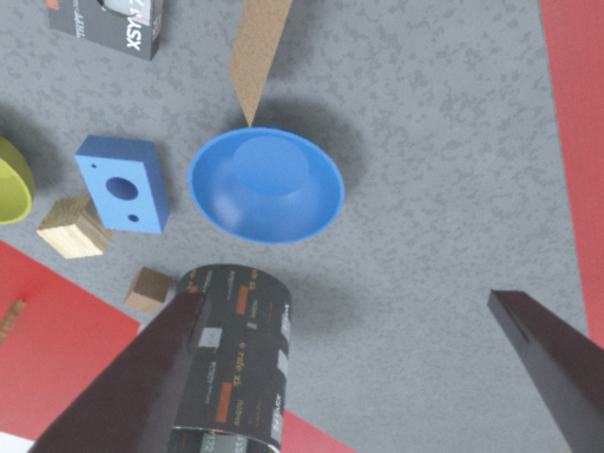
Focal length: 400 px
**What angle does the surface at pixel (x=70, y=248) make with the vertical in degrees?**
90

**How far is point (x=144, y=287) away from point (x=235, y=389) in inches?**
6.3

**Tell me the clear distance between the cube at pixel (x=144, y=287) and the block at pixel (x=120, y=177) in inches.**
3.6

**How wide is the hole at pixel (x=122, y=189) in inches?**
1.0

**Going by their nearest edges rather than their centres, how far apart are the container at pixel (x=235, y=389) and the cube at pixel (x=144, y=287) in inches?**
0.3

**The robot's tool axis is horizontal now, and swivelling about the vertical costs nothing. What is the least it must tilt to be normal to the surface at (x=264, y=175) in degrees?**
90

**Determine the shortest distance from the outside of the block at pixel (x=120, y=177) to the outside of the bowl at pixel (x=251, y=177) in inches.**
1.4

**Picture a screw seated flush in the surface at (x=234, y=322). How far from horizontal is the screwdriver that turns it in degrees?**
0

